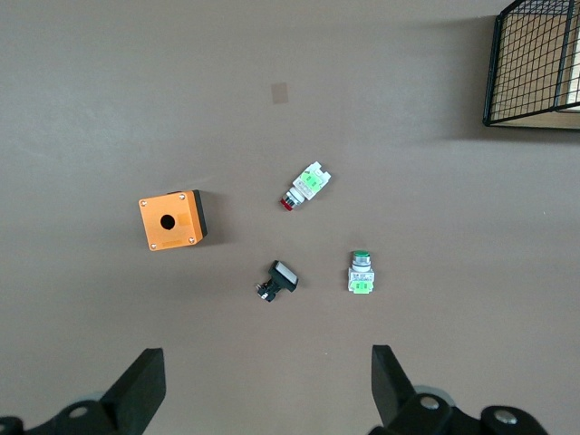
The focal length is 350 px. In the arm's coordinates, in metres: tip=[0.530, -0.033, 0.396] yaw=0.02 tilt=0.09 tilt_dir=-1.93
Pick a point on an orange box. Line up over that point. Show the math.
Orange box: at (174, 221)
Going straight down, the gripper lands at: (295, 215)
Error right in the image ≈ -0.175 m
Error up in the image ≈ 0.003 m
Image right, in the arm's axes = (cos(yaw), sin(yaw)) = (cos(0.02), sin(0.02)) = (1.000, 0.020)
Image up, in the arm's axes = (-sin(yaw), cos(yaw)) = (-0.020, 1.000)
Move = error right · image right + error up · image up = -0.175 · (1.000, 0.020) + 0.003 · (-0.020, 1.000) = (-0.175, 0.000) m
New position = tip + move = (0.530, -0.033) + (-0.175, 0.000) = (0.355, -0.033) m
Length of the move = √((-0.175)² + 0.000²) = 0.175 m
Lined up to begin with (within 0.02 m)? 0.175 ≥ 0.02, so no
